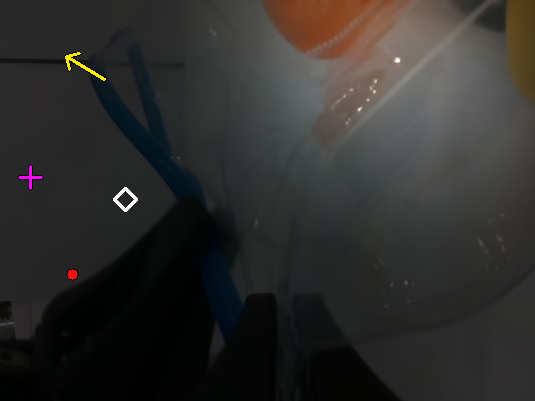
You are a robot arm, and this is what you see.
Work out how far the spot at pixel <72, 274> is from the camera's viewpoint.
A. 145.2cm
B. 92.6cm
B
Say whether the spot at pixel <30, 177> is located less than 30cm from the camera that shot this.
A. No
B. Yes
A
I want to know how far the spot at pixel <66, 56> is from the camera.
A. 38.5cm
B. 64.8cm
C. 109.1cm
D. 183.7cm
B
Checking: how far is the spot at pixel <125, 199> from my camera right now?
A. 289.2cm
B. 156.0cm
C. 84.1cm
C
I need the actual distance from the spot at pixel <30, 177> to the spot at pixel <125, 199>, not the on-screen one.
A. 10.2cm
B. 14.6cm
B
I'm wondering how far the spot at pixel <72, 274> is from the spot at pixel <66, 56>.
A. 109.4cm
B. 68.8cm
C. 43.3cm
C
